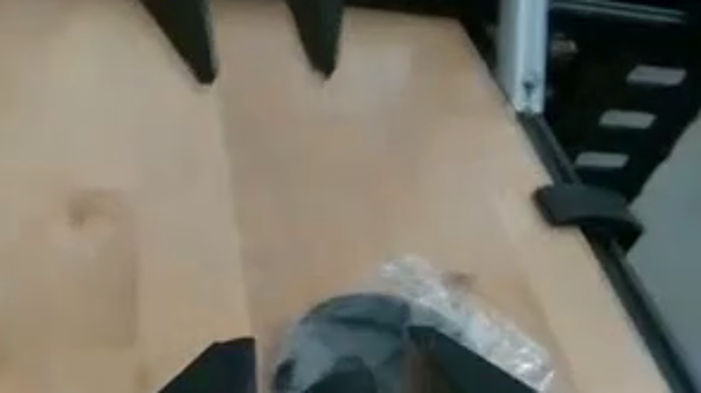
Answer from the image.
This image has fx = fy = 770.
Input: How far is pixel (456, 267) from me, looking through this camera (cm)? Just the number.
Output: 37.4
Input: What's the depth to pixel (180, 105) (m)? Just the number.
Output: 0.412
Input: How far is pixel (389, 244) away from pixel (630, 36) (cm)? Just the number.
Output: 32.8
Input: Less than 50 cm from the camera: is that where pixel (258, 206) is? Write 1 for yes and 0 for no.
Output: 1
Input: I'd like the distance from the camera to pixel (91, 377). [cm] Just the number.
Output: 27.6
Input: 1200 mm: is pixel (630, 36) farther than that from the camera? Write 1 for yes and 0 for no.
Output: 0
